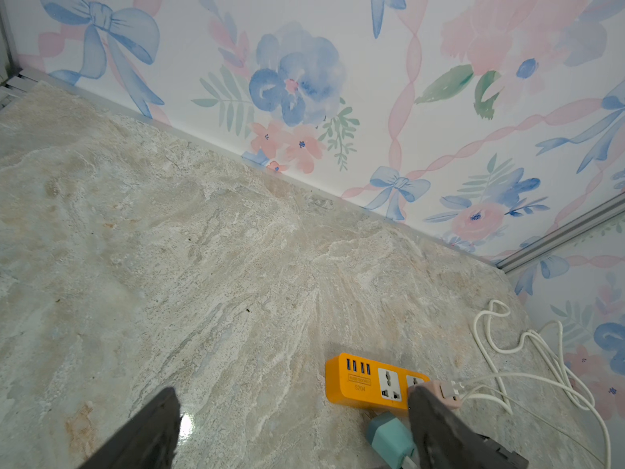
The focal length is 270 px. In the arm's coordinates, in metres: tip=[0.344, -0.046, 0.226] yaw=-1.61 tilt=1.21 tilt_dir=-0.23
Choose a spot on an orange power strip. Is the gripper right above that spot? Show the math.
Orange power strip: at (364, 383)
Going straight down, the gripper lands at: (187, 451)
Gap right in the image ~ 0.188 m
Gap up in the image ~ 0.069 m
Image right, in the arm's axes = (cos(yaw), sin(yaw)) = (cos(-1.61), sin(-1.61)) = (-0.039, -0.999)
Image up, in the arm's axes = (-sin(yaw), cos(yaw)) = (0.999, -0.039)
Move = gap right * image right + gap up * image up = 0.188 * (-0.039, -0.999) + 0.069 * (0.999, -0.039) = (0.062, -0.191) m
Target = tip + move = (0.344, -0.046) + (0.062, -0.191) = (0.406, -0.237) m
Length of the move = sqrt(0.062**2 + (-0.191)**2) = 0.201 m
Lined up (within 0.02 m)? 0.201 >= 0.02, so no
